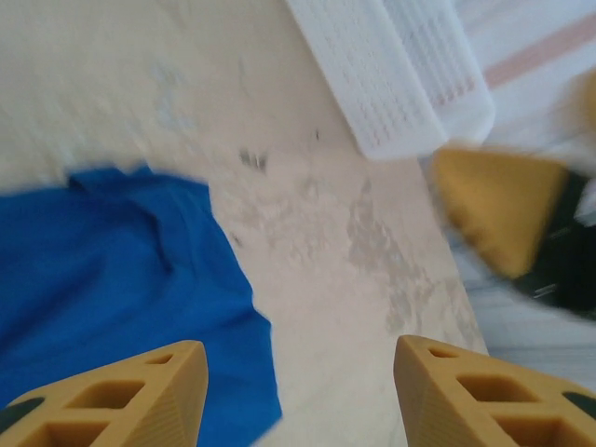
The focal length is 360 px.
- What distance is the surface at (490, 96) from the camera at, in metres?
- 0.508 metres
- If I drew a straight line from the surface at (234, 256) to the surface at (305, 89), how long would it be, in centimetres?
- 22.3 centimetres
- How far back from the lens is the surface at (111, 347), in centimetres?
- 16.9 centimetres
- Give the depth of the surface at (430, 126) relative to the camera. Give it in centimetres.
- 33.8 centimetres
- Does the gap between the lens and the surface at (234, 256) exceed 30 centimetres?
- Nope
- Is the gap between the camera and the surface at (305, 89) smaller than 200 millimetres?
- Nope
